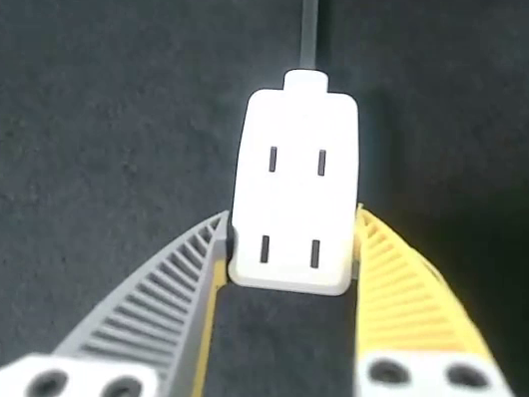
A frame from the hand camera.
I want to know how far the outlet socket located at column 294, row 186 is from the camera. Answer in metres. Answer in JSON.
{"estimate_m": 0.101}
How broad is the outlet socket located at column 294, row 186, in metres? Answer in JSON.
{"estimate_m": 0.027}
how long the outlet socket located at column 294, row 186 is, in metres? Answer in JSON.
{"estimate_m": 0.051}
